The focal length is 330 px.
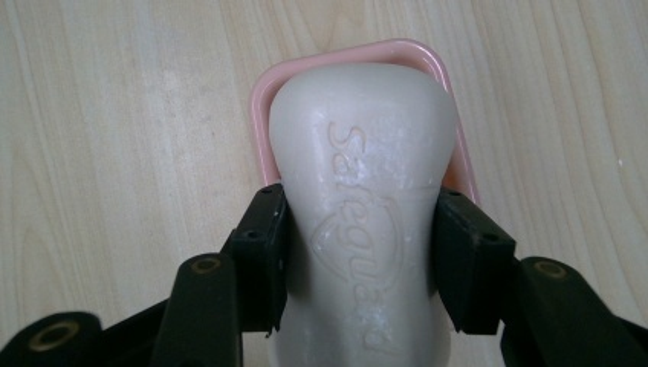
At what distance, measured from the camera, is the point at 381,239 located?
7.1 centimetres

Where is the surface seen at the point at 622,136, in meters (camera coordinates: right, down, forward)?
(0.150, -0.024, 0.164)

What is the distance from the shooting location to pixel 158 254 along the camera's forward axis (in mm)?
165

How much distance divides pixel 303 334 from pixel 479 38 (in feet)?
0.544

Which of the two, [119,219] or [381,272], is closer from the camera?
[381,272]

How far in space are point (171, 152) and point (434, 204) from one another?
0.137m

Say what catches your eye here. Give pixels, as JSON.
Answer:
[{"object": "slotted grid floor", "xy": [263, 115]}]

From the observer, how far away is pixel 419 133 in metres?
0.071

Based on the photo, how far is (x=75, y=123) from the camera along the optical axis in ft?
0.556

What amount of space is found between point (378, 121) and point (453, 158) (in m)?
0.076

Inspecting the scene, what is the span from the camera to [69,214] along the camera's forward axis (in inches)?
6.56

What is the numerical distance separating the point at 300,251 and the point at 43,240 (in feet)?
0.536

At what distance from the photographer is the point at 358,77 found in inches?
2.92

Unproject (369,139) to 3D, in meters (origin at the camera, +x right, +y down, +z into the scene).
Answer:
(0.010, -0.009, 0.070)

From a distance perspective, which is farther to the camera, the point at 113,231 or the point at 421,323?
the point at 113,231

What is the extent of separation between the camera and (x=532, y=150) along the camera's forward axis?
0.541 ft

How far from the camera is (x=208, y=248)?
0.164 metres

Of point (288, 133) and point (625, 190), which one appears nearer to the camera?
point (288, 133)
